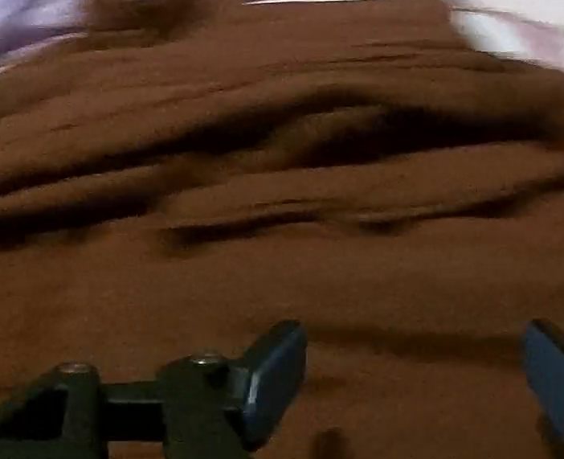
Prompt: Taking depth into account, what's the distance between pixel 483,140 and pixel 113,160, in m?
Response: 0.17 m

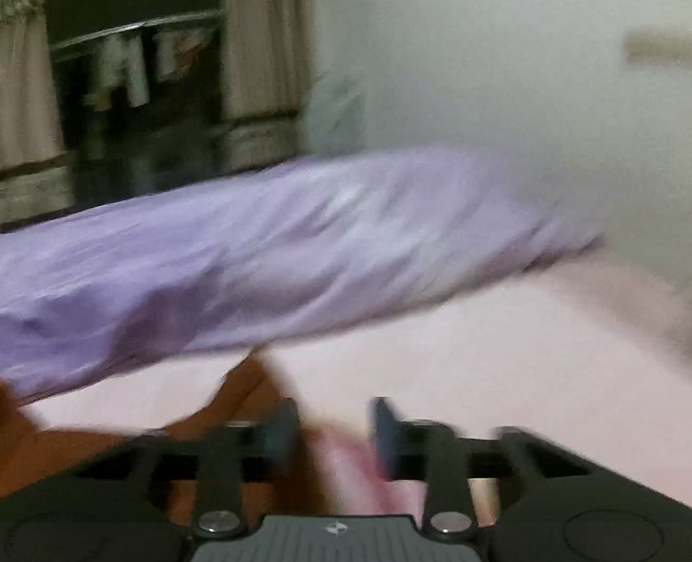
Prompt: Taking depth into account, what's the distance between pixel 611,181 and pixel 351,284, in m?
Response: 0.96 m

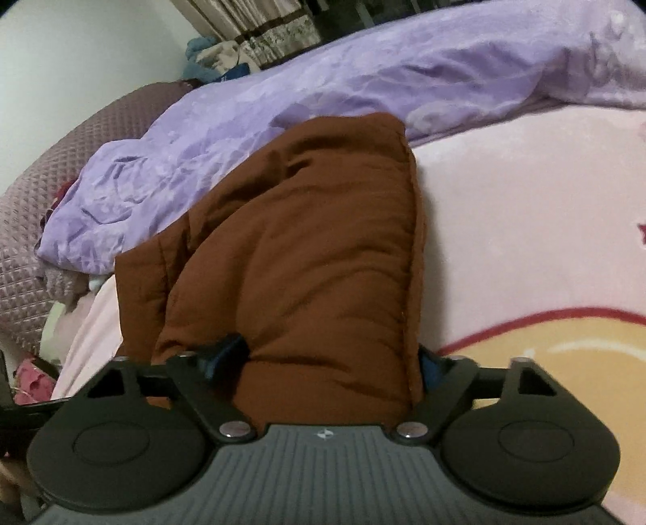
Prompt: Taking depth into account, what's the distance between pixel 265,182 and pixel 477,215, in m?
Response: 0.15 m

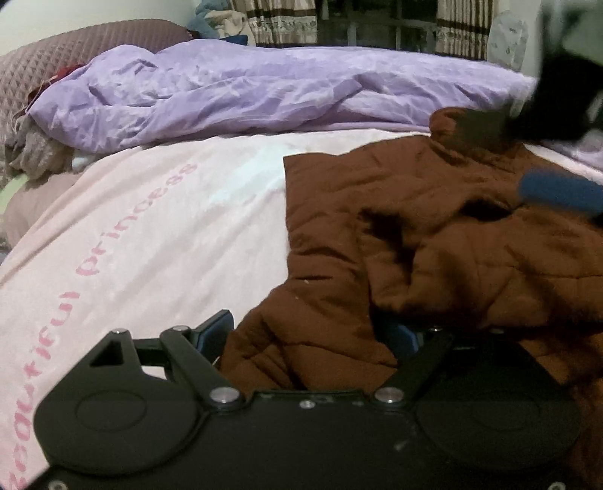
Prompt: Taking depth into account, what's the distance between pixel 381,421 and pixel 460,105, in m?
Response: 0.49 m

